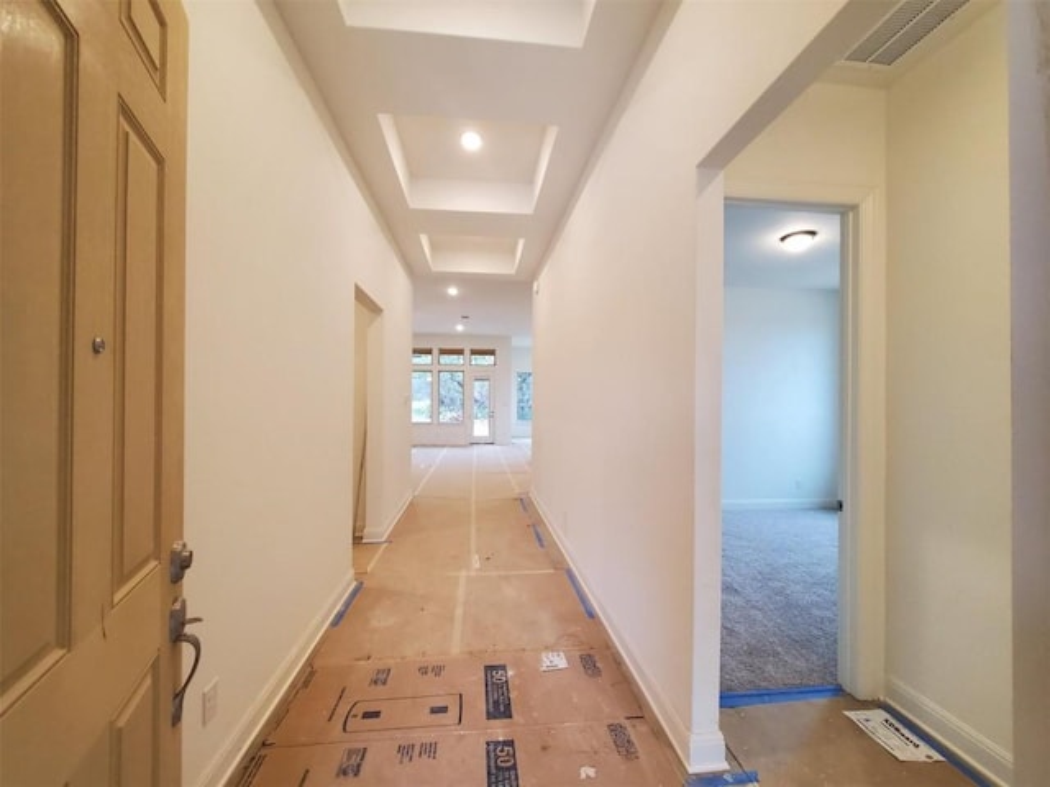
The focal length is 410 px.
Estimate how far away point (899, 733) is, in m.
1.571
